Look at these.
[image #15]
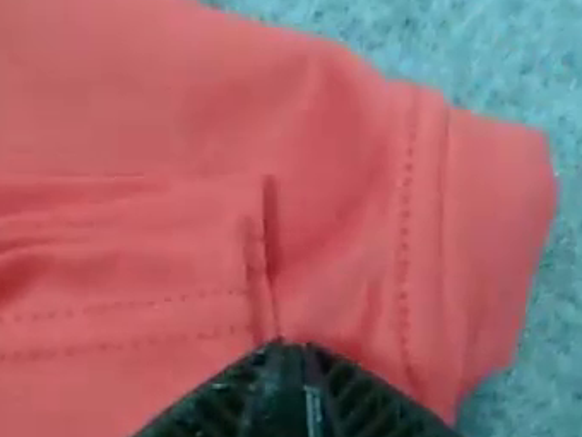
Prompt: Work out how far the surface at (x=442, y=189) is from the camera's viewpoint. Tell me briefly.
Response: Measured from the camera, the surface at (x=442, y=189) is 14.8cm away.

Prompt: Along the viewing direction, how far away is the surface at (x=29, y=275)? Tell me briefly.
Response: The surface at (x=29, y=275) is at a depth of 13.9cm.

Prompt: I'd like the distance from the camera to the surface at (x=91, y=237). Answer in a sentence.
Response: Seen from the camera, the surface at (x=91, y=237) lies at a depth of 14.2cm.

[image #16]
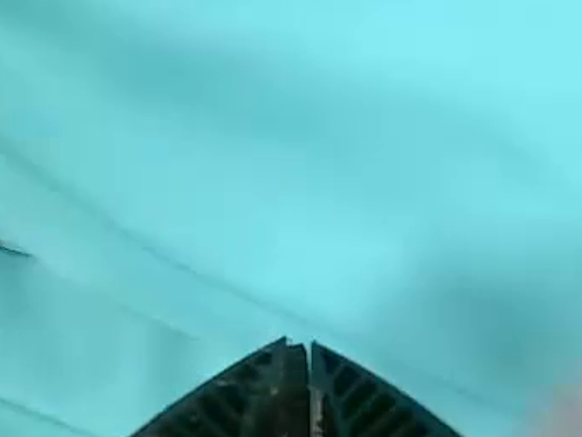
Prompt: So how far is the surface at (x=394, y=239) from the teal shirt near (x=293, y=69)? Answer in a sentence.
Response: The actual distance between the surface at (x=394, y=239) and the teal shirt near (x=293, y=69) is close to 4.2cm.

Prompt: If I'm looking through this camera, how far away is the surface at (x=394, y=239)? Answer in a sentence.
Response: The photo places the surface at (x=394, y=239) at a depth of 16.8cm.

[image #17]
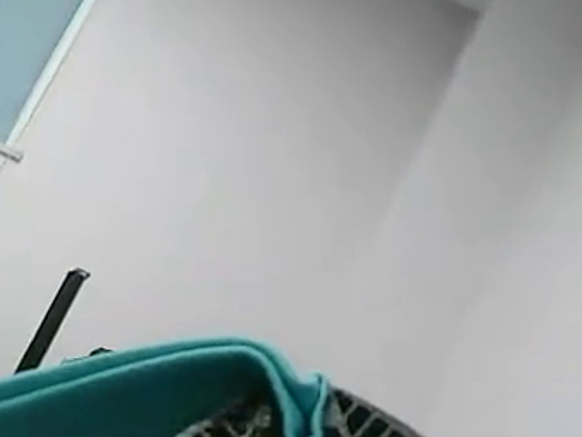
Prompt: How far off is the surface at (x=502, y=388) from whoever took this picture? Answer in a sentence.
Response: In camera coordinates, the surface at (x=502, y=388) has a depth of 136.6cm.

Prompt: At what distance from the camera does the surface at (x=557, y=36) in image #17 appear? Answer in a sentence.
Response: The range from the camera to the surface at (x=557, y=36) in image #17 is 188.4cm.

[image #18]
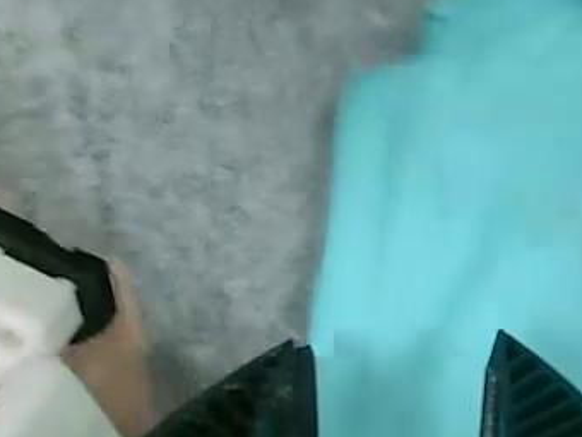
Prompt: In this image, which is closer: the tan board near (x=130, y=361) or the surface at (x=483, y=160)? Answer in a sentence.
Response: Comparing the tan board near (x=130, y=361) and the surface at (x=483, y=160), the smaller distance from the camera belongs to the surface at (x=483, y=160).

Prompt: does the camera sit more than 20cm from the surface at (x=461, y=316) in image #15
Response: no

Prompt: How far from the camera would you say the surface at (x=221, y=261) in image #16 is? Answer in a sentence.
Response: The surface at (x=221, y=261) in image #16 lies at roughly 17.5cm from the camera.

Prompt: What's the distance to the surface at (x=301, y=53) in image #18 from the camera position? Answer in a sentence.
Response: Seen from the camera, the surface at (x=301, y=53) in image #18 lies at a depth of 13.3cm.

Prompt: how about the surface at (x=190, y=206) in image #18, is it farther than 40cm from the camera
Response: no

